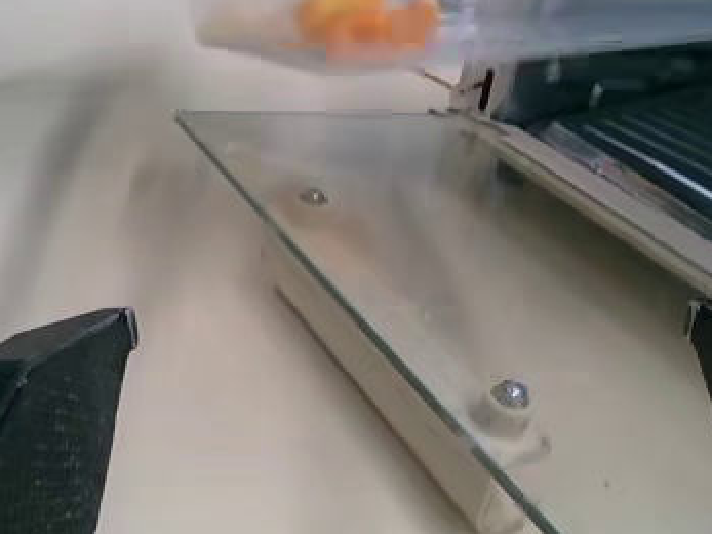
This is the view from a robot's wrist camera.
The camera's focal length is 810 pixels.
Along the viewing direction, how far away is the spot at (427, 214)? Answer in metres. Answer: Looks like 0.317 metres.
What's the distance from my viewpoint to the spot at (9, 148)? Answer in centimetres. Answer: Estimated at 34.9 centimetres.
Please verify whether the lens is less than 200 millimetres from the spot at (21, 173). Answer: no
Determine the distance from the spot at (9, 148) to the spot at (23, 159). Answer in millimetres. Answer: approx 11 millimetres
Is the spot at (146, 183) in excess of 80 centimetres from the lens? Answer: no
